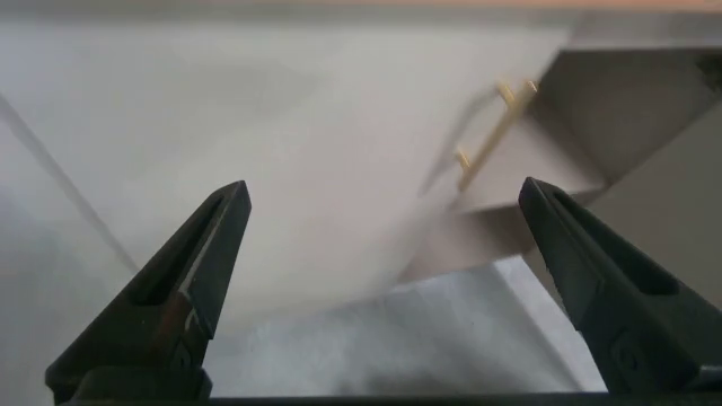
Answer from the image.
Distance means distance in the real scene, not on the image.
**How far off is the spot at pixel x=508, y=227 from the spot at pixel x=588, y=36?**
About 73.9 centimeters.

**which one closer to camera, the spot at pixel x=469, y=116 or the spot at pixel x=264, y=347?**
That's the spot at pixel x=469, y=116.

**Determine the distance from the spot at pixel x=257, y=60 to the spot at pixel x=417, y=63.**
That's roughly 11.6 centimeters.

